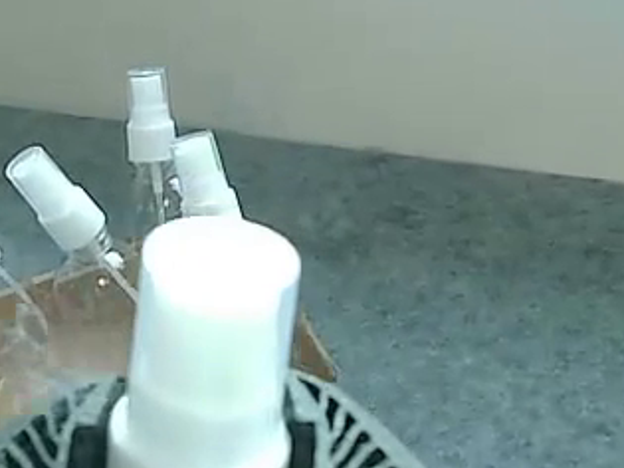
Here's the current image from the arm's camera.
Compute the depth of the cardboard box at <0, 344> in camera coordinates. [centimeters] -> 44.9 centimetres
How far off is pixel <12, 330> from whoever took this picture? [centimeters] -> 45.6 centimetres
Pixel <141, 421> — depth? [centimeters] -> 10.8 centimetres
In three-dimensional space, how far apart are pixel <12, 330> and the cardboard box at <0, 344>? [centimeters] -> 1.1 centimetres
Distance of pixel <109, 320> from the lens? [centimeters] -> 45.6 centimetres
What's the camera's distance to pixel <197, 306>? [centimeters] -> 10.2 centimetres
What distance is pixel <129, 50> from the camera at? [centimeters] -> 66.0 centimetres
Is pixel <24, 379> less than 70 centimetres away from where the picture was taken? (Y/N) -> Y
